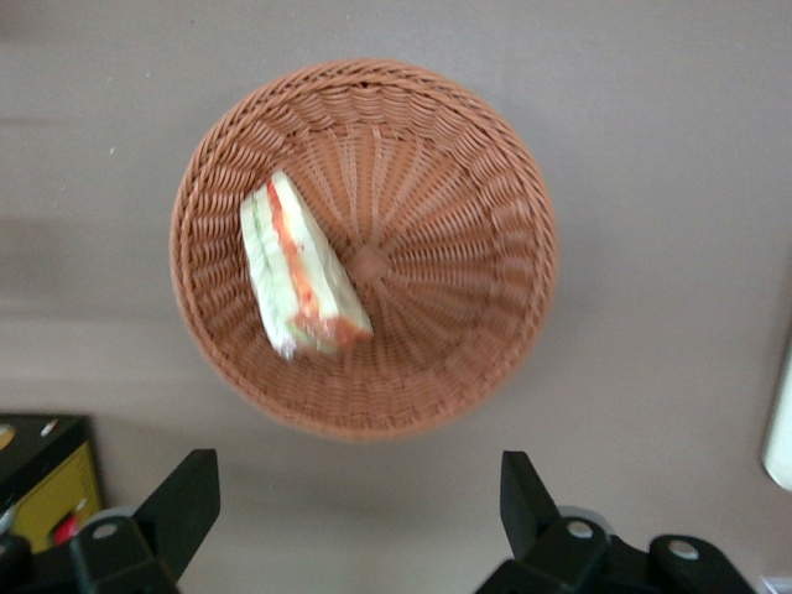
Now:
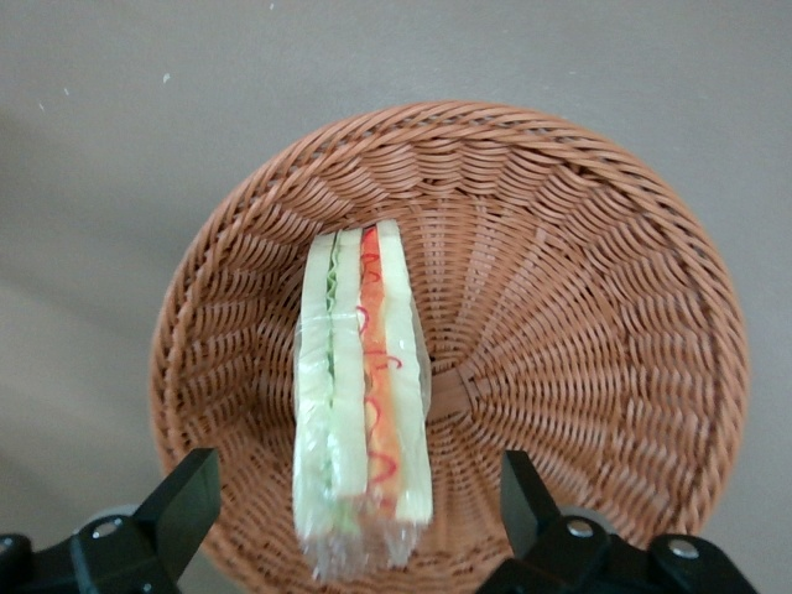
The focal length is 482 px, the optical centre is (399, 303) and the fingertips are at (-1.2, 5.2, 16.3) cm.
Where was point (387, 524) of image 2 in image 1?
[316, 325]
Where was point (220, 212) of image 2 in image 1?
[175, 214]
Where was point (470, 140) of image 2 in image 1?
[290, 100]
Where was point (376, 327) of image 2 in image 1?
[285, 234]
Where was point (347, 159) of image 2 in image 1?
[227, 147]
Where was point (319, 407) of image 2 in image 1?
[266, 286]
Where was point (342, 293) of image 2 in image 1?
[263, 226]
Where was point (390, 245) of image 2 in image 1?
[281, 186]
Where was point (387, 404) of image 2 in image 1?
[300, 268]
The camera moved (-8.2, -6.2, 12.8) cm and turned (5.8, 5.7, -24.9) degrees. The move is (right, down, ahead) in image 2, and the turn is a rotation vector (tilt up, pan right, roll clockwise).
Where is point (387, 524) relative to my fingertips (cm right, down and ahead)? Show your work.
In image 1: (316, 325)
Lens distortion: small
Without the rotation = (316, 325) rotated by (-5.8, -5.7, 24.9) degrees = (254, 325)
Shift in y = 325 − 524 = -199 px
Pixels from centre = 325 − 303 = 22 px
Depth = (focal length × move down − pixels from centre × move ahead) ÷ shift = (482 × (-6.2) − 22 × 12.8) ÷ (-199) = (-2988.4 − 281.6) ÷ (-199) = -3270 ÷ (-199) = 16.4 cm
Right of the camera = (x − centre x) × depth ÷ focal length = (387 − 399) × 16.4 ÷ 482 = -0.4 cm
Down from the camera = (y − centre y) × depth ÷ focal length = (524 − 303) × 16.4 ÷ 482 = 7.5 cm
Offset = (right, down, depth) − fingertips = (-0.4, 7.5, 16.4) − (-1.2, 5.2, 16.3) = (0.8, 2.3, 0.1) cm
Between the fingers? no
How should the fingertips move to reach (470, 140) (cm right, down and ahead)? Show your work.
In image 1: (290, 100)
Lens distortion: small
Without the rotation = (290, 100) rotated by (-5.8, -5.7, 24.9) degrees = (330, 115)
Shift in x = 330 − 470 = -140 px
Pixels from centre = 330 − 399 = -69 px
Depth = (focal length × move right − pixels from centre × move ahead) ÷ shift = (482 × (-8.2) − (-69) × 12.8) ÷ (-140) = (-3952.4 − (-883.2)) ÷ (-140) = -3069.2 ÷ (-140) = 21.9 cm
Right of the camera = (x − centre x) × depth ÷ focal length = (470 − 399) × 21.9 ÷ 482 = 3.2 cm
Down from the camera = (y − centre y) × depth ÷ focal length = (140 − 303) × 21.9 ÷ 482 = -7.4 cm
Offset = (right, down, depth) − fingertips = (3.2, -7.4, 21.9) − (-1.2, 5.2, 16.3) = (4.4, -12.6, 5.6) cm
Between the fingers? no
